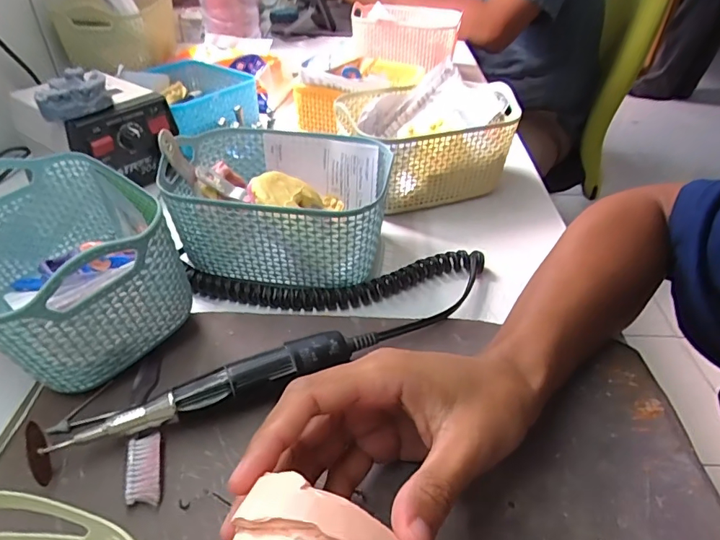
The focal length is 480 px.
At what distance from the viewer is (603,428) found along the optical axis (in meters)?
0.29

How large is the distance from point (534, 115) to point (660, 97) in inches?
66.96

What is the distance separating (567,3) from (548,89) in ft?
0.80

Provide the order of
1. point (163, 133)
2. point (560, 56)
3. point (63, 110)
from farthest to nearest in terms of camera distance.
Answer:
point (560, 56), point (63, 110), point (163, 133)

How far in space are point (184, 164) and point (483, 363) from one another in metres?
0.27

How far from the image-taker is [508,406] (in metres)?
0.23

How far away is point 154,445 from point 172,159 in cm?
20.8

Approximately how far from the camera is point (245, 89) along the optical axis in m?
0.57

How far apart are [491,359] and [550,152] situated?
41.02 inches

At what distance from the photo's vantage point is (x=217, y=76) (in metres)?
0.62

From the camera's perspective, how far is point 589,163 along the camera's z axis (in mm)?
1221

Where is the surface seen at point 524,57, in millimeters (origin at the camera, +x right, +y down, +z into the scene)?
(363, -470, 1067)

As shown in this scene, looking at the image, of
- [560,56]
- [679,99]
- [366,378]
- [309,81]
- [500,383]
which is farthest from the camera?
[679,99]

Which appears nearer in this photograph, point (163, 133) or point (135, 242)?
point (135, 242)

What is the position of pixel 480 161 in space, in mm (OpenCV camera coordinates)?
(113, -102, 452)

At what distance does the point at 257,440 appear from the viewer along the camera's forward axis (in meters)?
0.19

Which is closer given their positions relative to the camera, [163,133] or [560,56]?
[163,133]

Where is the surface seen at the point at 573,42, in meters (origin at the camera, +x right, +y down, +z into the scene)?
(0.474, -0.504, 1.073)

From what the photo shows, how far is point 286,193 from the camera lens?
0.37 meters

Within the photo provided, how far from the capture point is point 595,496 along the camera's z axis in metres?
0.26

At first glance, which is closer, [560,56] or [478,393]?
[478,393]

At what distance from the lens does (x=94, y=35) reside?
56.9cm

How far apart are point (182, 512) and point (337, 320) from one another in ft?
0.51
